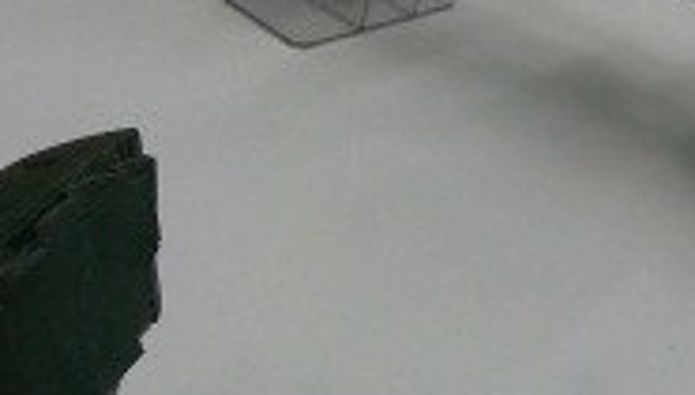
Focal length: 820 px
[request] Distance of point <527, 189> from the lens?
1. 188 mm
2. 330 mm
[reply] 2.
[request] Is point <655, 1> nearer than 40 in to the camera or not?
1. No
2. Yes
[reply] 2.
